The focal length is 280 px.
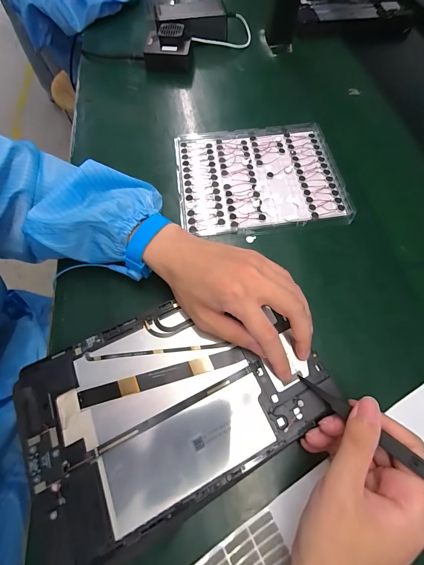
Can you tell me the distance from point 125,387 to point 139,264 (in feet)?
0.353

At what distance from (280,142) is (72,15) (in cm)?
50.8

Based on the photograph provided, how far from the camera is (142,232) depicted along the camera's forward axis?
0.907 feet

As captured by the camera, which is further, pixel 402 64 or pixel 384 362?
pixel 402 64

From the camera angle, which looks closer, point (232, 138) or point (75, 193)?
point (75, 193)

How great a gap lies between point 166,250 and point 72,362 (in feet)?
0.421

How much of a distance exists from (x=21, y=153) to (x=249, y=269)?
270mm

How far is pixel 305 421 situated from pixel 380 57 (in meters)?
0.760

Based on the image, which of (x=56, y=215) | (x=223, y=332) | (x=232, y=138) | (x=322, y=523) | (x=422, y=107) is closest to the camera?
(x=322, y=523)

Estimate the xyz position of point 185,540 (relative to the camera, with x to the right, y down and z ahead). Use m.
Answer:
(-0.018, 0.189, 0.245)

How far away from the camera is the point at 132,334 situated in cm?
27.6

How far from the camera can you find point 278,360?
0.237 m

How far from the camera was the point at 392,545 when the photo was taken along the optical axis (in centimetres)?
18.5

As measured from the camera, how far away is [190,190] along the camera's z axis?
1.167 feet

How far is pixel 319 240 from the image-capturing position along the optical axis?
1.085 feet

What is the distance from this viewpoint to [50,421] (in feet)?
0.829

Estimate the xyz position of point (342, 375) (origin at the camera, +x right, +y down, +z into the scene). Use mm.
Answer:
(125, 85, 280)

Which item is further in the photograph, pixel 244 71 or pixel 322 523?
pixel 244 71

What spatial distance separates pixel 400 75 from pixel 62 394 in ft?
2.878

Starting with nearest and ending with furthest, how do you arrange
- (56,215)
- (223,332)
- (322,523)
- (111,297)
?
(322,523) < (223,332) < (56,215) < (111,297)

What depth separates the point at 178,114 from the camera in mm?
422

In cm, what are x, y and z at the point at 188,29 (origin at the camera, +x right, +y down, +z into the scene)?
(-4.2, -45.2, 44.8)

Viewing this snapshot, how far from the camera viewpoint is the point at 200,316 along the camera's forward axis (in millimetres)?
251
